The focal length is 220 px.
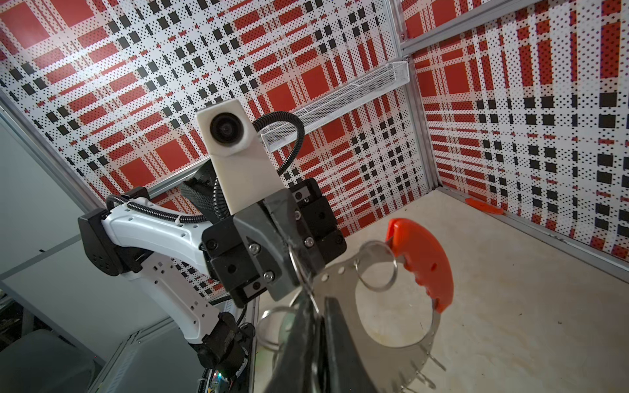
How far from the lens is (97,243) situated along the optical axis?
1.114 ft

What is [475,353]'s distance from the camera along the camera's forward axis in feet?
1.23

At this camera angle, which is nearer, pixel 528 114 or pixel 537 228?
pixel 528 114

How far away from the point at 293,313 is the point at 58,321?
87.8 cm

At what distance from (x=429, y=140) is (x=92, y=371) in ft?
5.02

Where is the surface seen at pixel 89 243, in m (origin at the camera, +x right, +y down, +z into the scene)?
(-0.358, 0.075, 0.345)

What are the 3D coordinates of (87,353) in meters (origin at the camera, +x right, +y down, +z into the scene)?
(-0.877, 0.573, 0.838)

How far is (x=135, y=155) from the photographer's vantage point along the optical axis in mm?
645

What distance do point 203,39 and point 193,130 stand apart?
0.23 meters

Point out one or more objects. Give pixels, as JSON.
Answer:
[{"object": "red segment", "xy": [422, 262]}]

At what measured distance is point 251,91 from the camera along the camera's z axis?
2.143 ft

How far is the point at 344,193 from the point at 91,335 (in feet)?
3.48

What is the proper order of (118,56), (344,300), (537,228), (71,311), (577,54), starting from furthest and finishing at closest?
(71,311) → (118,56) → (537,228) → (577,54) → (344,300)

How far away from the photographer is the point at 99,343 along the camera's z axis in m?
0.83

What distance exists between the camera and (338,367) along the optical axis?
0.06 metres

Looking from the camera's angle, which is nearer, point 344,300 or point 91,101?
point 344,300

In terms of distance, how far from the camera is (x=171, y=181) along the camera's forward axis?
2.192 feet

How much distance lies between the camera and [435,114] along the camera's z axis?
0.70 m
